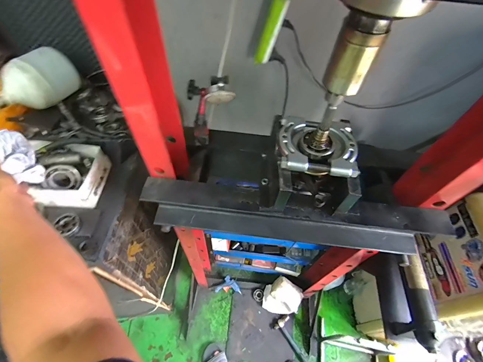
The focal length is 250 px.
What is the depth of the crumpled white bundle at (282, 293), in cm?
131.3
